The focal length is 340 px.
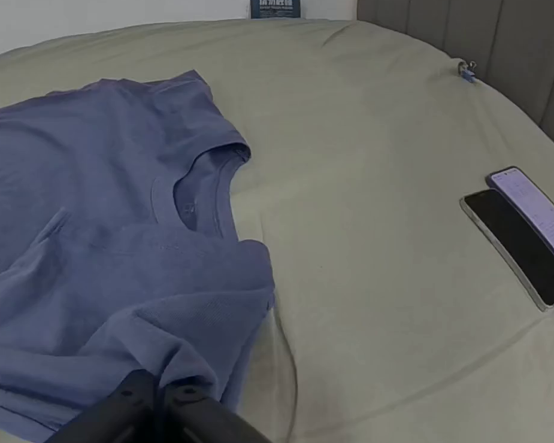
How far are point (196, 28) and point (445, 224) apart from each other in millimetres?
771

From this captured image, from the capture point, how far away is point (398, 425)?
0.177m

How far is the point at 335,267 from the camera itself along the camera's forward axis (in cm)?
25.7

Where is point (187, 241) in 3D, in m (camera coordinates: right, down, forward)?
(-0.064, 0.015, 0.240)

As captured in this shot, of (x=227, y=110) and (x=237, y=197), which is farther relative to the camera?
(x=227, y=110)

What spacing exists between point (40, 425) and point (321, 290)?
19.8cm

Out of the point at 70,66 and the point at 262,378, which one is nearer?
the point at 262,378

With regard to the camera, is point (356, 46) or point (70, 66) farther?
point (356, 46)

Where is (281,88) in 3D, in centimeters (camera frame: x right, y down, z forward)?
(1.5, -19.0, 47.4)

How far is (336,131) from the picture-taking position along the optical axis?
0.397 meters

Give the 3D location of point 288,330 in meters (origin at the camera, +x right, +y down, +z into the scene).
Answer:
(0.010, 0.069, 0.215)

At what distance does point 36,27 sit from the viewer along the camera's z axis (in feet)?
2.689

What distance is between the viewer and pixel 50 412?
13.2 cm

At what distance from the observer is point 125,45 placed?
0.660 m

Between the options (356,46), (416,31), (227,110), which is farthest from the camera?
(416,31)

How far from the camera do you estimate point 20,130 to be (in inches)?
13.35

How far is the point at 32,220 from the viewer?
24.2 cm

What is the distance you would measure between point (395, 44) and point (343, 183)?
540mm

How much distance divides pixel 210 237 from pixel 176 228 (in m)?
0.027

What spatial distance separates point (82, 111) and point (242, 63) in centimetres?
29.2

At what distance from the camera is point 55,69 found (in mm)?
547

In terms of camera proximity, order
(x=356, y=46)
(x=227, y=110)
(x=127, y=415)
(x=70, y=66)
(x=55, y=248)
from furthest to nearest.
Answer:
(x=356, y=46), (x=70, y=66), (x=227, y=110), (x=55, y=248), (x=127, y=415)

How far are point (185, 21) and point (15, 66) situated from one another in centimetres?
53.4
